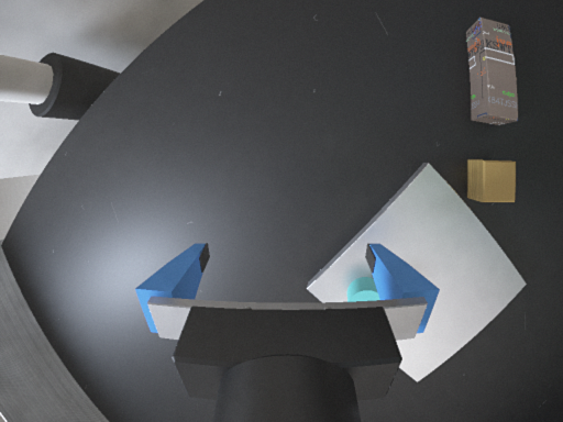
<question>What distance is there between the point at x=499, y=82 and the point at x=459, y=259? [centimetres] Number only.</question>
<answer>14.9</answer>
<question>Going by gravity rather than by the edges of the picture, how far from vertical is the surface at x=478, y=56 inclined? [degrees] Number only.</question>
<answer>0</answer>
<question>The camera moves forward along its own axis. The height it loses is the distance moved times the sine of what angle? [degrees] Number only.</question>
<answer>75</answer>
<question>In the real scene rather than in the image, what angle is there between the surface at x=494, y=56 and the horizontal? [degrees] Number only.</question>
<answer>0</answer>
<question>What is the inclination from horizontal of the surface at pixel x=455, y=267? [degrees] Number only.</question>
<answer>0</answer>
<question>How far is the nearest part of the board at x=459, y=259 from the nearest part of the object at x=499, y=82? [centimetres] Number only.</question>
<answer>6.0</answer>
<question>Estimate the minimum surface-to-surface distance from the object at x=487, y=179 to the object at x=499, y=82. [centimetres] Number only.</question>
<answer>3.2</answer>
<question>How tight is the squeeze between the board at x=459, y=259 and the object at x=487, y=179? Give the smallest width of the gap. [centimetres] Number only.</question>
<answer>0.8</answer>
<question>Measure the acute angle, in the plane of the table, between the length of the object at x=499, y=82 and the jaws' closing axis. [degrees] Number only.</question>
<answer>88</answer>
